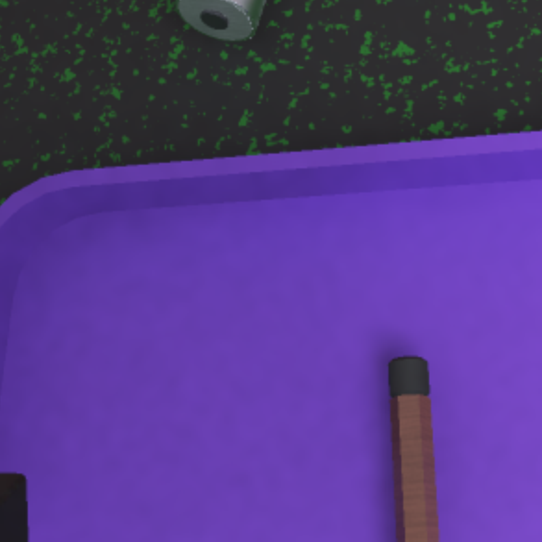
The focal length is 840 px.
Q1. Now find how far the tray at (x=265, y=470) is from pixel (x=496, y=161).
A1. 102 mm

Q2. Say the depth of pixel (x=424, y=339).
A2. 222 mm

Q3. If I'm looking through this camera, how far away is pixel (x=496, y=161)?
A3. 219 mm

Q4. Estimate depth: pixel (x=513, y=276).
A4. 222 mm

